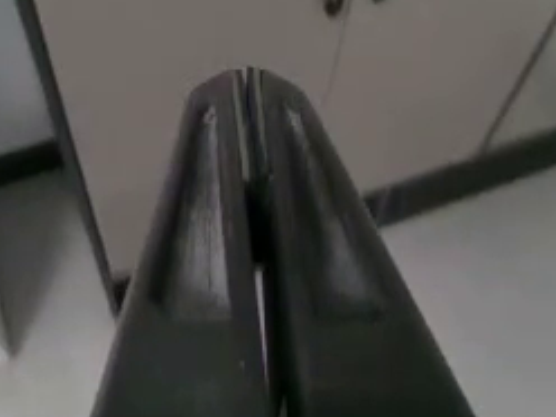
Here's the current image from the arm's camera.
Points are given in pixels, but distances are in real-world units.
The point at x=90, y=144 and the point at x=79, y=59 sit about 13.0 cm from each other.
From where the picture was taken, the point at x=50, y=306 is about 106.9 cm away.
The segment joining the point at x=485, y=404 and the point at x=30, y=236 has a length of 73.1 cm.
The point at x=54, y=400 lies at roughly 101.6 cm from the camera.
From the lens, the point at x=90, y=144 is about 70.7 cm away.
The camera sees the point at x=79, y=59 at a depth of 59.5 cm.
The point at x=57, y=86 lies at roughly 61.3 cm from the camera.
